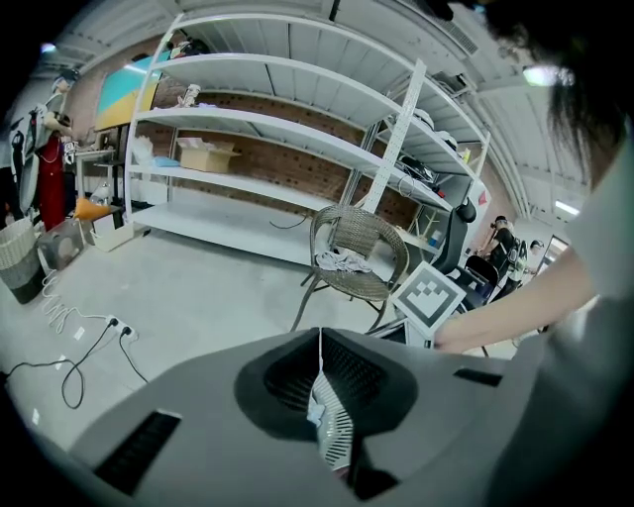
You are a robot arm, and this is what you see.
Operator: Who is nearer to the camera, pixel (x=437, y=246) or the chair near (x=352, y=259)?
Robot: chair near (x=352, y=259)
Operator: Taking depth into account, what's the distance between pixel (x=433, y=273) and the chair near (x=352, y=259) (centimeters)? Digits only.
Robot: 64.2
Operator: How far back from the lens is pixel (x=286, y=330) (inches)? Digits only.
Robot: 30.0
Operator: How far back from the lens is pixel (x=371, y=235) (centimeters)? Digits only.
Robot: 89.5
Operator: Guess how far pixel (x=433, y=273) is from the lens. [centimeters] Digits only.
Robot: 15.2
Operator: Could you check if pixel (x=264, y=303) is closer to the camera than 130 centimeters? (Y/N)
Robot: Y.
